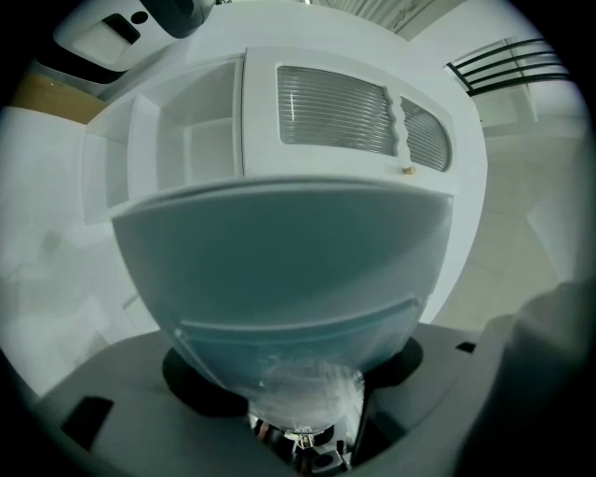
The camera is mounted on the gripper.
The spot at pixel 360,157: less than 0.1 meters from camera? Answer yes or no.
no
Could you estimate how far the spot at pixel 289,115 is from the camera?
about 19.8 centimeters
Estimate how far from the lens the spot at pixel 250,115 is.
about 18.2 centimeters
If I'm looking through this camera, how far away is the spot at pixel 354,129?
about 22.2 centimeters
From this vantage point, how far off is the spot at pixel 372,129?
about 22.7 centimeters
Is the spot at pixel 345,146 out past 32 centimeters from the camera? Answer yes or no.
no
